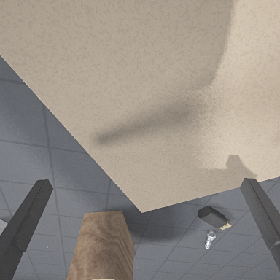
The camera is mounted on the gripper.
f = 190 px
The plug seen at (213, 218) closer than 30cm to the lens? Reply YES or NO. YES
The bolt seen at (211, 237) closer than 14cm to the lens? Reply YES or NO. NO
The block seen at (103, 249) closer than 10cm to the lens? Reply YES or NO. NO
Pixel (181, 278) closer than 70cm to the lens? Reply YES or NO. YES
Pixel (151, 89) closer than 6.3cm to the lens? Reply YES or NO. NO
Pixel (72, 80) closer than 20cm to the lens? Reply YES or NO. YES
